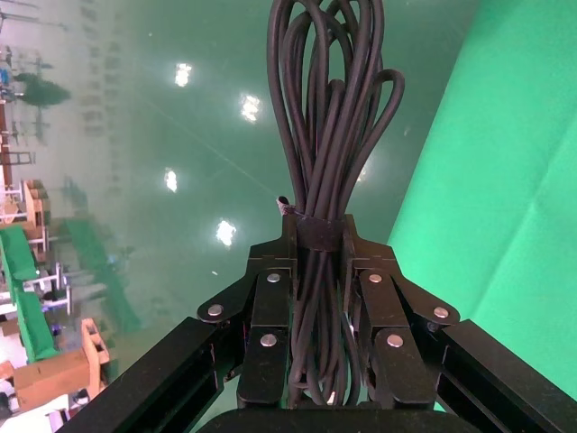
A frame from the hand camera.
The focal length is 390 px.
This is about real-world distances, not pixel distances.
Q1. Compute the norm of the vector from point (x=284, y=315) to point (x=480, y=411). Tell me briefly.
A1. Around 2.0 inches.

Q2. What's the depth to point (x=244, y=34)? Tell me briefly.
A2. The depth is 22.2 inches.

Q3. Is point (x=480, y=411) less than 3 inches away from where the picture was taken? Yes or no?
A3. No.

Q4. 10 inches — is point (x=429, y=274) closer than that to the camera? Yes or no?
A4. No.

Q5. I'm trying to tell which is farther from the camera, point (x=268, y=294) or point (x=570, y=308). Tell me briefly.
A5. Point (x=570, y=308) is the farther one.

